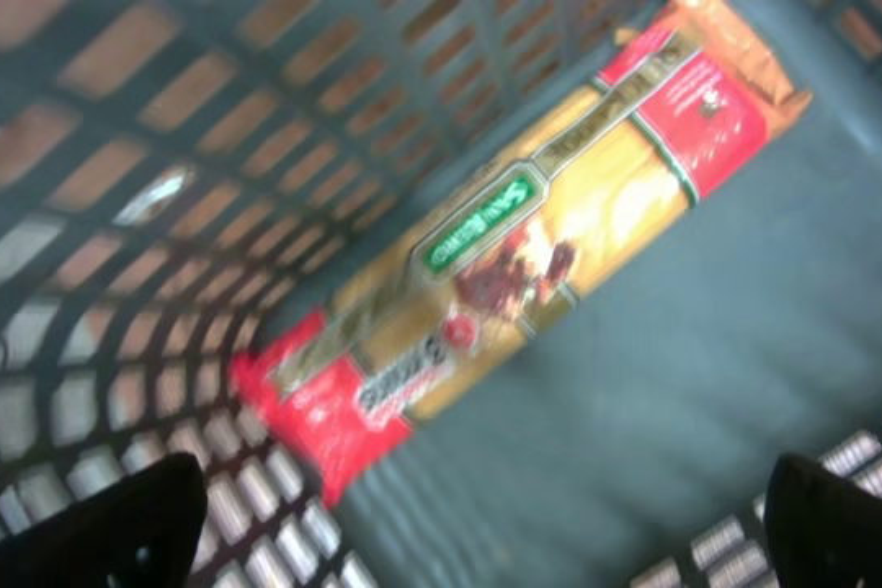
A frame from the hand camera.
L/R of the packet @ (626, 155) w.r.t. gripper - right
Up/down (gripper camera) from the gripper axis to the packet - up
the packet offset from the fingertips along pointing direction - 7 inches
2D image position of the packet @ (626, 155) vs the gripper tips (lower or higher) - higher
